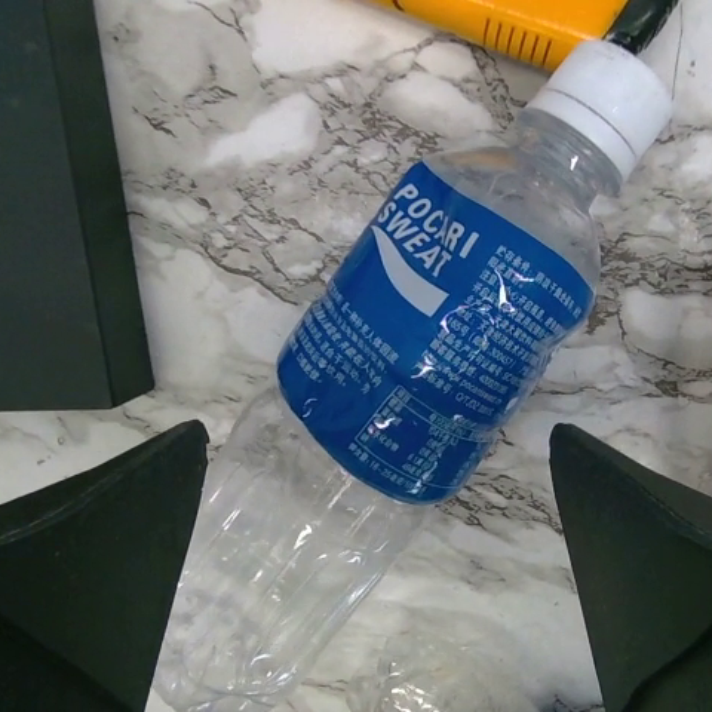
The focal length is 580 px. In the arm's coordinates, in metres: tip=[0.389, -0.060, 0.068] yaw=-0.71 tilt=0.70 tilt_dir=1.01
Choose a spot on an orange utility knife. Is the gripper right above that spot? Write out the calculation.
Orange utility knife: at (533, 30)
Where the gripper would land: (377, 436)
Gap right in the picture ≈ 0.038 m
Gap up in the picture ≈ 0.104 m
Picture right, in the arm's axes = (cos(yaw), sin(yaw)) = (cos(-0.71), sin(-0.71)) = (0.758, -0.652)
Picture up, in the arm's axes = (-sin(yaw), cos(yaw)) = (0.652, 0.758)
Move = gap right × picture right + gap up × picture up = 0.038 × (0.758, -0.652) + 0.104 × (0.652, 0.758) = (0.097, 0.054) m
New position = tip + move = (0.389, -0.060) + (0.097, 0.054) = (0.486, -0.006) m
Length of the move = √(0.097² + 0.054²) = 0.111 m
Lined up (within 0.02 m)? 0.111 ≥ 0.02, so no
